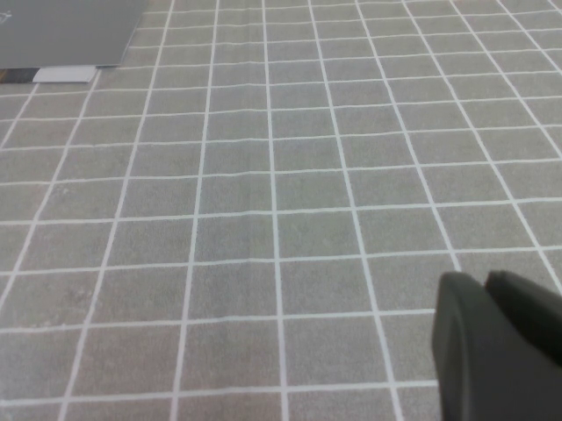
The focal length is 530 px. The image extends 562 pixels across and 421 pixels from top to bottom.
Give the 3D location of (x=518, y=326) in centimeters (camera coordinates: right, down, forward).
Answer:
(4.5, 2.0, 9.8)

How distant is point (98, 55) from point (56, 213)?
0.215m

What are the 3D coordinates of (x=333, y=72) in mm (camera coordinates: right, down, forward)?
(52, -127, 469)

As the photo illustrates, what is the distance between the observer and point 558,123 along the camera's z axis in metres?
0.395

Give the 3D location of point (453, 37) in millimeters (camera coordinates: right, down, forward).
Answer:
(169, -169, 504)

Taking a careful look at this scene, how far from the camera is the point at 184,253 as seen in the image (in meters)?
0.313

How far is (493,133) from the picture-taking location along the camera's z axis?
0.387 metres

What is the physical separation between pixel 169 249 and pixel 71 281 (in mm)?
56

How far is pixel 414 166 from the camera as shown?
0.365 m

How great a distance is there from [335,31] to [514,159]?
0.783 ft

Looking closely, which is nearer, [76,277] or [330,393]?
[330,393]

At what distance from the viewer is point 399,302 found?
27.8cm

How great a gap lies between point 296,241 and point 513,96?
23.6 cm

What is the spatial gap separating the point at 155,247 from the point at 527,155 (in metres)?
0.257

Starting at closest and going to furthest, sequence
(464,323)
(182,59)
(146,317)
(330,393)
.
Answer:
(464,323) < (330,393) < (146,317) < (182,59)

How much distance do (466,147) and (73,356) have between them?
0.941 ft

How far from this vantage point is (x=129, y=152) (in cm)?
39.4

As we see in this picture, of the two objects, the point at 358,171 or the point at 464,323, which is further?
the point at 358,171

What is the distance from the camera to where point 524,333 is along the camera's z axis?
0.096m

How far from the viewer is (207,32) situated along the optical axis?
538 millimetres

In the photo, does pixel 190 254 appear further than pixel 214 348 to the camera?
Yes

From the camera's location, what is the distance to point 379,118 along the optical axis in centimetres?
41.1

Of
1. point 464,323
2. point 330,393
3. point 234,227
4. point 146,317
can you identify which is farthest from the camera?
point 234,227
